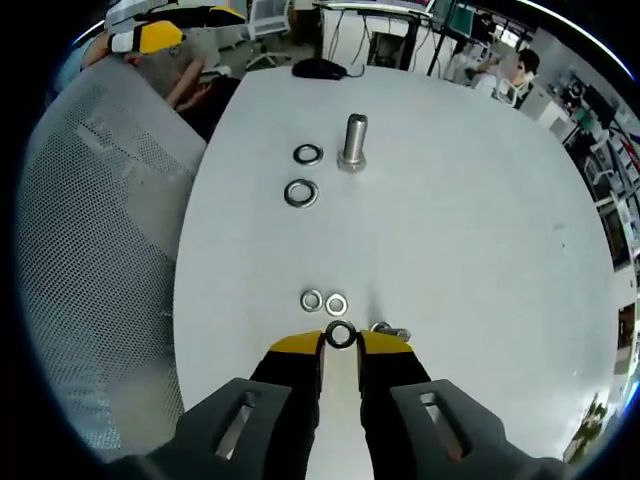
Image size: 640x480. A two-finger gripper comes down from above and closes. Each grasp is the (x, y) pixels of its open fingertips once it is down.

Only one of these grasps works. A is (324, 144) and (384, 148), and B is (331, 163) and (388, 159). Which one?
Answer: A

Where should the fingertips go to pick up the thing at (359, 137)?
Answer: [[327, 142], [380, 140]]

